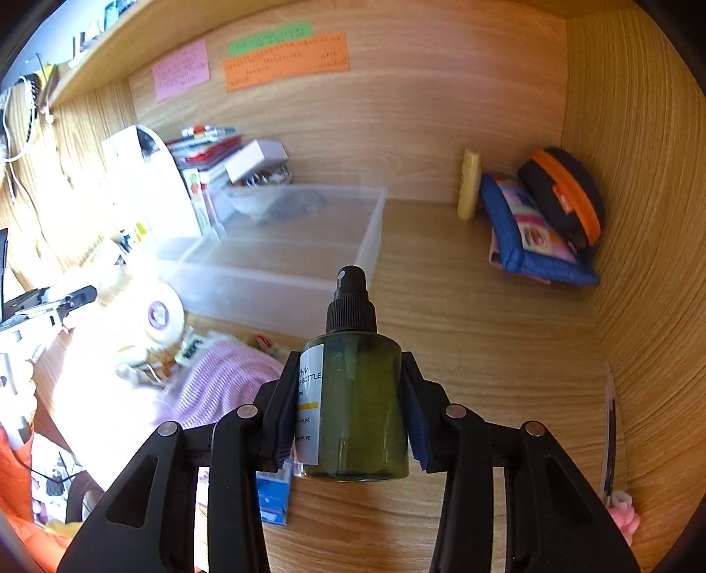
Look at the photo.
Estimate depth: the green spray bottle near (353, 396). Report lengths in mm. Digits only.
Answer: 80
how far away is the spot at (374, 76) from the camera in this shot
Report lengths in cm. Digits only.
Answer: 28.6
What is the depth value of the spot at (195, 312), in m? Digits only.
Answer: 0.264
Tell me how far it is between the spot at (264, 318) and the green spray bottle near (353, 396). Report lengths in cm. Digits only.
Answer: 16.6
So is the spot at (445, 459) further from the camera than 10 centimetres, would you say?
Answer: No.
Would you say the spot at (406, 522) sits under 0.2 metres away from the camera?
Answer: Yes.
